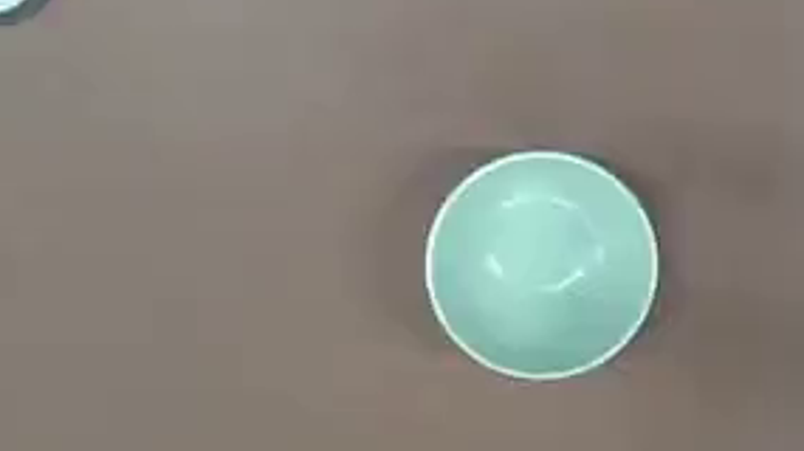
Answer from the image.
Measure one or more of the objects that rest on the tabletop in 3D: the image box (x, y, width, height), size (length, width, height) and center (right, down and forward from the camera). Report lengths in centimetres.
light green bowl: [426, 152, 234, 229], [11.9, 11.7, 3.8], [7.7, 2.0, 59.6] cm

